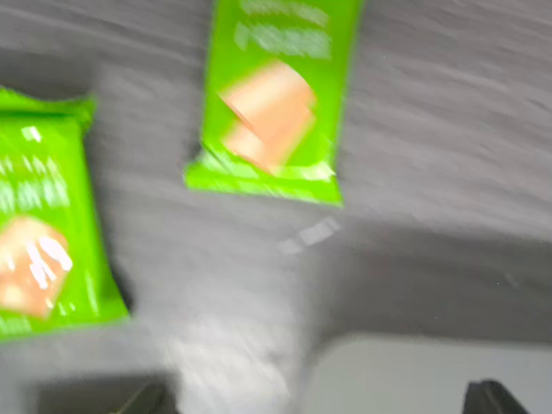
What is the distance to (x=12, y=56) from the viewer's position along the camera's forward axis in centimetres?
15.4

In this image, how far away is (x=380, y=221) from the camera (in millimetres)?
175

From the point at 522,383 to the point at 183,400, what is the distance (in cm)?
12.5

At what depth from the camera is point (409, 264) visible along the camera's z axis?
0.593ft

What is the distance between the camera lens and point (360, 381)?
167mm

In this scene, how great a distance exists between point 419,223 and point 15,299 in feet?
0.463

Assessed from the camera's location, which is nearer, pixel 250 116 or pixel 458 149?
pixel 250 116

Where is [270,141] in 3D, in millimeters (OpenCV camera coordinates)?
(-1, -20, 149)

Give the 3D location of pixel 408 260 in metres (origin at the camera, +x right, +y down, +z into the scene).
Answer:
(0.051, 0.018, 0.180)

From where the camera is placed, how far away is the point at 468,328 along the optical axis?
189mm

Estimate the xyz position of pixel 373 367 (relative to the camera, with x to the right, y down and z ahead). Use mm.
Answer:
(36, 52, 173)

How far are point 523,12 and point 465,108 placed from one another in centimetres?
3.7

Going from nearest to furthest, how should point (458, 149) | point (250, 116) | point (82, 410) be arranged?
1. point (250, 116)
2. point (458, 149)
3. point (82, 410)

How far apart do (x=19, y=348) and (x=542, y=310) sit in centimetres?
19.9

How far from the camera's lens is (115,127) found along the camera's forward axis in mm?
162

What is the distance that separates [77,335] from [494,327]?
0.522 feet

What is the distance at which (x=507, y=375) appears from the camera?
176 mm

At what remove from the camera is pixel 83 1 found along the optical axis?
150mm

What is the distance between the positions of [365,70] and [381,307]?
3.35 inches

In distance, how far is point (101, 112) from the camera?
16.0 cm

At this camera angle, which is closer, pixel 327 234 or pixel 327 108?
pixel 327 108

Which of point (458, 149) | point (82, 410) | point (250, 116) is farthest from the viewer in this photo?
point (82, 410)

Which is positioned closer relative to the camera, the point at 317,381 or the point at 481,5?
the point at 481,5
